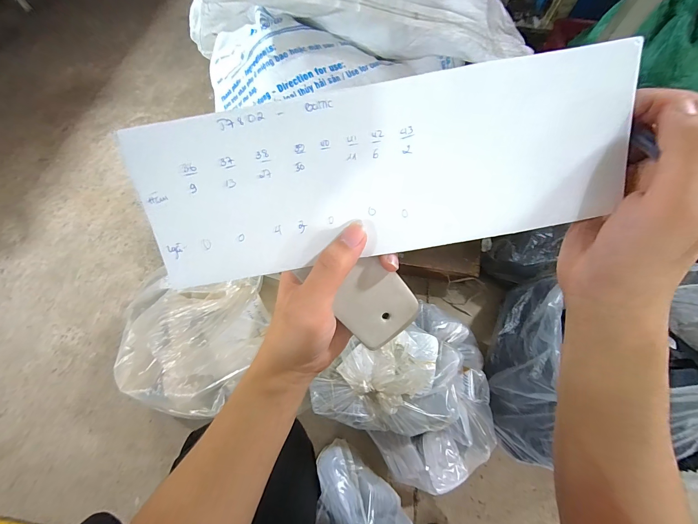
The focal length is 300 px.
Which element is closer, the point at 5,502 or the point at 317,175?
the point at 317,175

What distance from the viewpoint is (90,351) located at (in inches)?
27.86

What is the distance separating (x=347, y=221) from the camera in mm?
194

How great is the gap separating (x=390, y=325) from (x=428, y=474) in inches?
18.17

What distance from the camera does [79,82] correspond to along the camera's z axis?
97.1 centimetres

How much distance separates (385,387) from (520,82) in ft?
1.345

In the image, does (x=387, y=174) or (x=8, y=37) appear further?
(x=8, y=37)

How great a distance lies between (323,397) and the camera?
0.493 m

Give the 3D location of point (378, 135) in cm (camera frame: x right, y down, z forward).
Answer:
(1.8, -7.5, 17.8)

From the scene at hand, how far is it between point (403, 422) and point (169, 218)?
1.530ft

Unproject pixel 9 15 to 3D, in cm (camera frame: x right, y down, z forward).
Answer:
(-124.3, -90.0, 109.7)

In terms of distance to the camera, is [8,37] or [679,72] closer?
[679,72]

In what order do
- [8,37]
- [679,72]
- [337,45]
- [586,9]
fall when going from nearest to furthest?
[337,45] → [679,72] → [586,9] → [8,37]

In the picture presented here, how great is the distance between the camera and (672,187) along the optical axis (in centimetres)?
15.2

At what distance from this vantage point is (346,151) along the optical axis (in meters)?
0.181

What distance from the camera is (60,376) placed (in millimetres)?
686

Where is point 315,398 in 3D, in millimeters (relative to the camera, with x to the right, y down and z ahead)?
(-56, 228, 502)

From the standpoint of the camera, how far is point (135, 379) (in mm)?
548

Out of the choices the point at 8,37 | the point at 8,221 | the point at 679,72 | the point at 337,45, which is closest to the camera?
the point at 337,45

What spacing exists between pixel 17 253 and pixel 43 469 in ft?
1.784

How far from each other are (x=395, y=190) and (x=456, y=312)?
0.633 metres

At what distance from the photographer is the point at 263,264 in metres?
0.194

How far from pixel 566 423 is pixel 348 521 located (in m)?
0.416
